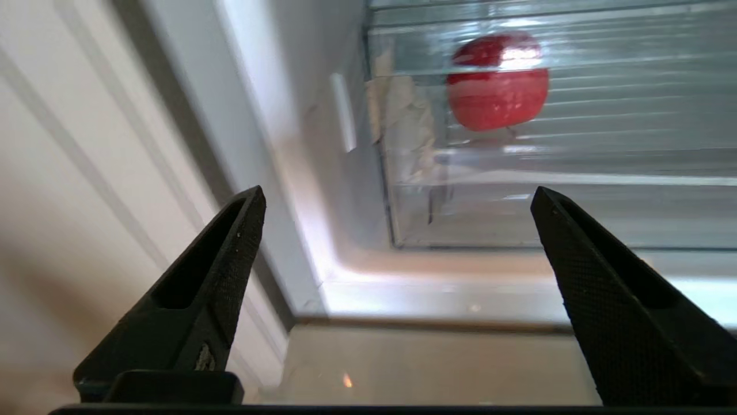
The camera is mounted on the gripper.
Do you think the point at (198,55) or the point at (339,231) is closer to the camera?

The point at (198,55)

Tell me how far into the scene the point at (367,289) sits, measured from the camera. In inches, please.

Approx. 10.2 inches

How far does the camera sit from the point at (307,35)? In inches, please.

Approx. 6.1 inches

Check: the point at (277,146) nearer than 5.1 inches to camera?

Nope

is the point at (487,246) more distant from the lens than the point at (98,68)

Yep

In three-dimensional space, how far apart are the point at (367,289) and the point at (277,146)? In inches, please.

Approx. 5.0 inches

